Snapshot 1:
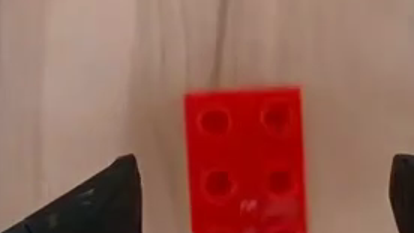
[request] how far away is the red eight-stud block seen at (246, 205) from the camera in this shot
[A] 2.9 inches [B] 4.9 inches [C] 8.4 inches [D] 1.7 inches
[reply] B
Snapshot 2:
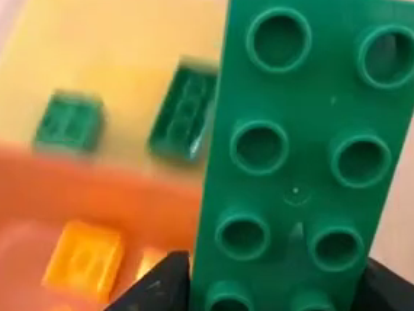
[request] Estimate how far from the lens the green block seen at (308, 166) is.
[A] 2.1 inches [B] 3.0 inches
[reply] B
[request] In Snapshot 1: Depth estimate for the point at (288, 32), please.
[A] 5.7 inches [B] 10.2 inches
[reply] A
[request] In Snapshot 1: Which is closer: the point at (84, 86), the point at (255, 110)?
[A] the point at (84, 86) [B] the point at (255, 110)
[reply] B
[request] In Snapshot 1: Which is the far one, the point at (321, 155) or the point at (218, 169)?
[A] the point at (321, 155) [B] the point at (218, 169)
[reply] A
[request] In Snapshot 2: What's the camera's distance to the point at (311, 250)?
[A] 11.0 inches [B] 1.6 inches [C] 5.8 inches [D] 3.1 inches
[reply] D
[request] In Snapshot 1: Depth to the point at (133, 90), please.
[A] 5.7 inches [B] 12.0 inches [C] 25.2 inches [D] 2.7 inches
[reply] A
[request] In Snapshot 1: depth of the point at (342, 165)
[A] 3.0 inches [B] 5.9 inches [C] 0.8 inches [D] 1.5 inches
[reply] B
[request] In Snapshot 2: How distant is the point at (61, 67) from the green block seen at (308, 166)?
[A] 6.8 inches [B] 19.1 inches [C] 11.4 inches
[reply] C
